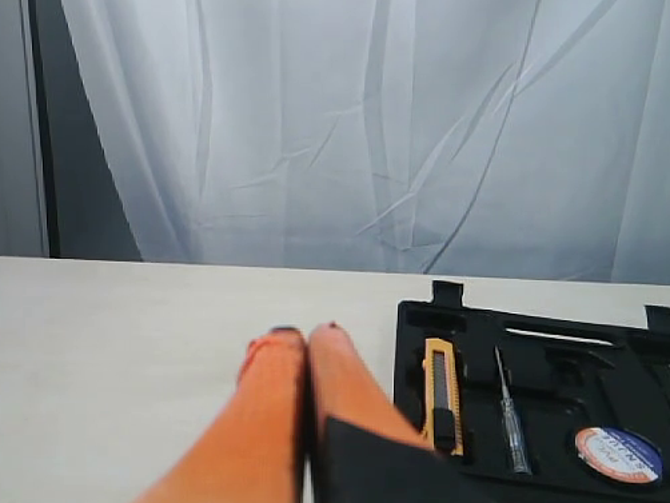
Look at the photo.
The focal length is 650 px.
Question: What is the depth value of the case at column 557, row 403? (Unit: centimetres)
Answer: 45.2 cm

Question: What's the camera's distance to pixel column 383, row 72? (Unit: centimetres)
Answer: 65.7 cm

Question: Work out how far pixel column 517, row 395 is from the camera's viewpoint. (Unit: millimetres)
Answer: 454 mm

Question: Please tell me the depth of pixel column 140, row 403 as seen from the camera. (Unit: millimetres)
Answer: 465 mm

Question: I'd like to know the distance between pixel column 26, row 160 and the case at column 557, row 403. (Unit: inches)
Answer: 25.8 in

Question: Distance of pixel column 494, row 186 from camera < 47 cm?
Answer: No

